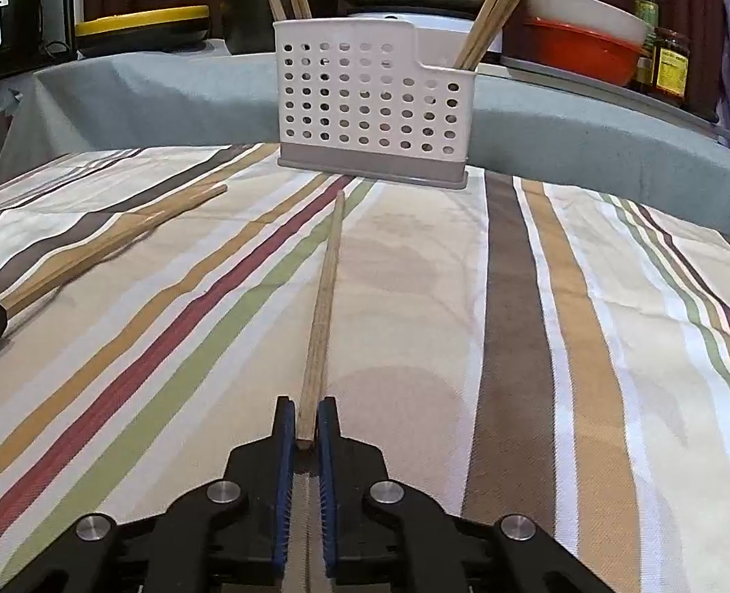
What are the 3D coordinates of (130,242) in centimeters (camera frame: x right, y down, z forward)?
(-14.9, -3.6, 23.9)

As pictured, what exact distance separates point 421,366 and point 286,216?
0.165 metres

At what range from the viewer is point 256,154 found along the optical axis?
0.435 m

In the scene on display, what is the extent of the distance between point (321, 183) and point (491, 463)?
282mm

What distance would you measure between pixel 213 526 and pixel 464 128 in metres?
0.355

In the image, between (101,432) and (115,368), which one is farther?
(115,368)

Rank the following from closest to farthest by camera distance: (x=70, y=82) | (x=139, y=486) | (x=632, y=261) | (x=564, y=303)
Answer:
1. (x=139, y=486)
2. (x=564, y=303)
3. (x=632, y=261)
4. (x=70, y=82)

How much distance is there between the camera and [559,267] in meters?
0.246

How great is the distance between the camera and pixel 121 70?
55.5cm

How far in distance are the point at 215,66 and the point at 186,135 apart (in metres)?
0.122

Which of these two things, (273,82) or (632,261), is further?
(273,82)

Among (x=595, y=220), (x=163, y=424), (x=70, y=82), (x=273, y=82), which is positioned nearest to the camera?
(x=163, y=424)

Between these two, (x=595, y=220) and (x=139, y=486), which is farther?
(x=595, y=220)

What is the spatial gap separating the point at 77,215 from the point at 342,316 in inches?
9.86

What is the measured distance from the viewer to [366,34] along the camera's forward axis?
0.309 metres

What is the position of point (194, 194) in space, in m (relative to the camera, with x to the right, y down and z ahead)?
(-0.140, -0.087, 0.324)

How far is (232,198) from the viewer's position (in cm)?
31.2

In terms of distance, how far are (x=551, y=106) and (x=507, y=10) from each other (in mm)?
233

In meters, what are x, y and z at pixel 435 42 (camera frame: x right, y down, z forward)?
(0.074, -0.237, 0.342)

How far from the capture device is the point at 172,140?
0.579m

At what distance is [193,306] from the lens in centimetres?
18.4

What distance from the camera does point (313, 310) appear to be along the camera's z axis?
0.620 feet

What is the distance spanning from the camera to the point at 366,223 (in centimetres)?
27.9
